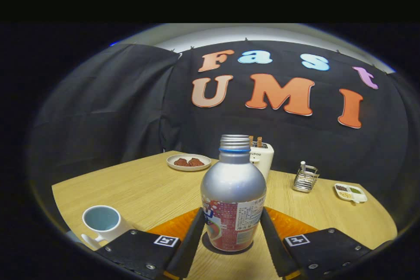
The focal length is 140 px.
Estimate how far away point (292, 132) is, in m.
0.66
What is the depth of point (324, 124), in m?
0.57
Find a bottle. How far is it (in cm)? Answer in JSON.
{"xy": [233, 203], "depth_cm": 10.7}
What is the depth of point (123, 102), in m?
0.74
